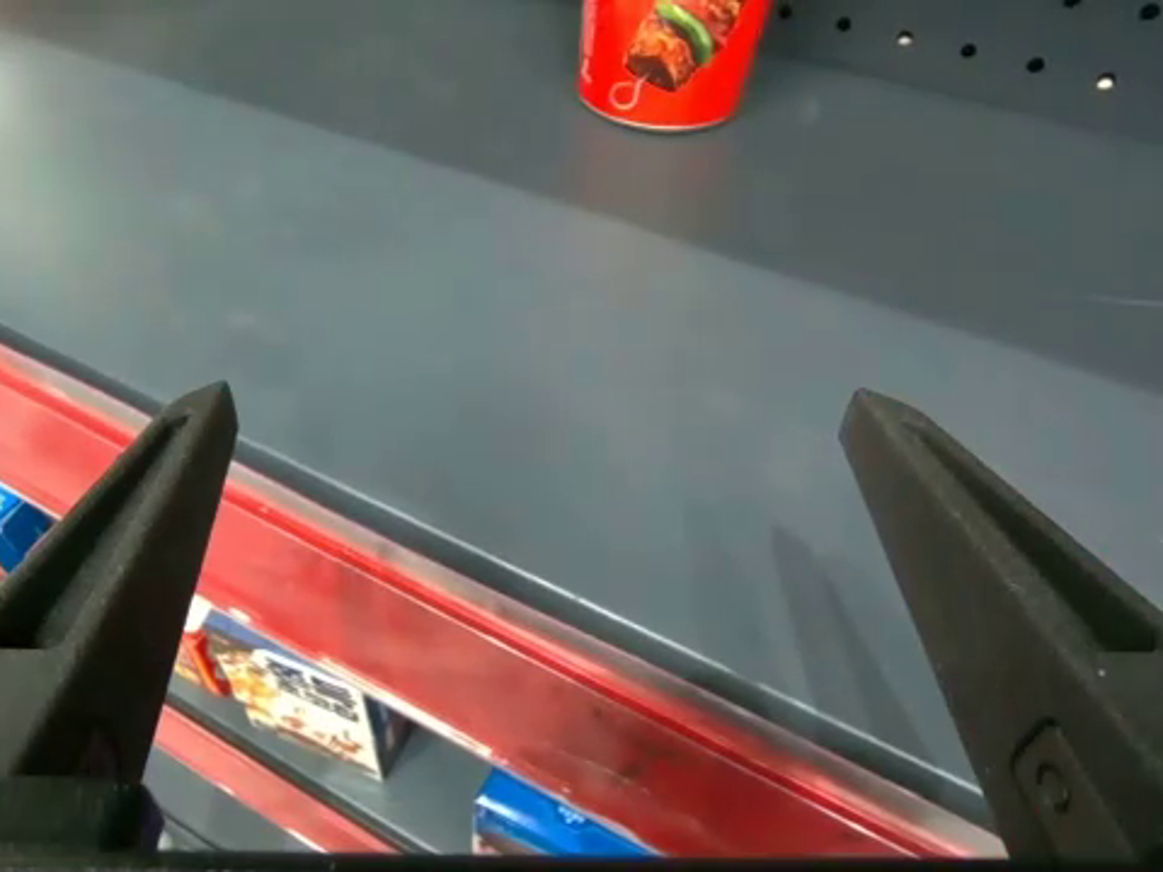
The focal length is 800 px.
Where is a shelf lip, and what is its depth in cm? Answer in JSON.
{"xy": [623, 737], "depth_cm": 16.2}
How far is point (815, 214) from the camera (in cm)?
24.8
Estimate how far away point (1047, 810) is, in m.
0.08
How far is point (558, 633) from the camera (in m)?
0.16
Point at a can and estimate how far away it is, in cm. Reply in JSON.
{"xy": [667, 52], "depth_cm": 28.8}
